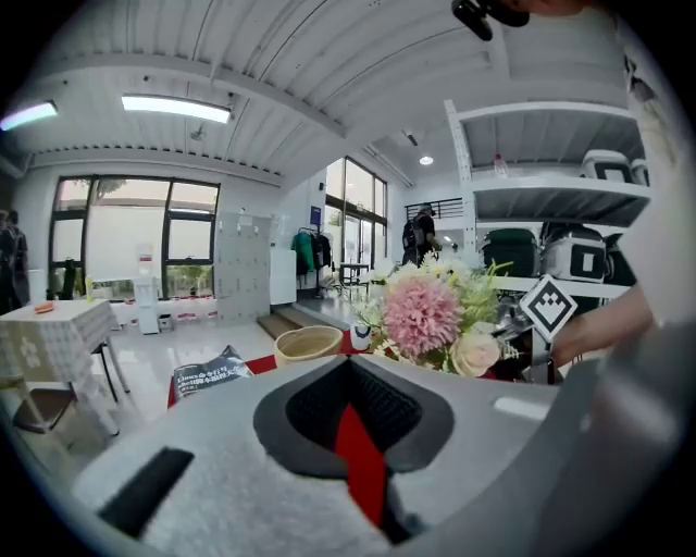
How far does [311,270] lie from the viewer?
346.3 centimetres

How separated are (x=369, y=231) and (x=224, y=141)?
4.708m

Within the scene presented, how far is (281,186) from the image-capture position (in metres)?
3.150

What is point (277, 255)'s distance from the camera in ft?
9.431

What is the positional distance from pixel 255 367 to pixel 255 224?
9.222 feet

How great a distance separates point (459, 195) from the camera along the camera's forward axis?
15.722ft

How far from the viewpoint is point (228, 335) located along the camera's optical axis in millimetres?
2038

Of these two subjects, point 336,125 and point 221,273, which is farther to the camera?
point 221,273

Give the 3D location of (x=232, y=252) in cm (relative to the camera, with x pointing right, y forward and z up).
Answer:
(-190.2, 236.2, 36.8)

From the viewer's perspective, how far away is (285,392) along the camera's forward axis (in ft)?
0.201

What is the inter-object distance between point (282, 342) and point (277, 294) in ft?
9.024

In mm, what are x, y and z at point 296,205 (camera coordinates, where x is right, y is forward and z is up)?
(-1172, 3454, 1586)

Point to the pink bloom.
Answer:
[425, 314]

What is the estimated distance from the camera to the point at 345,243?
15.886 ft

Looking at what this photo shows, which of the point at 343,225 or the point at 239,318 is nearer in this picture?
the point at 239,318

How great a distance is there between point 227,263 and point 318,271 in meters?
1.883

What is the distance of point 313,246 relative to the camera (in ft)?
11.564

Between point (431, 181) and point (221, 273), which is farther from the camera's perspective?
point (431, 181)
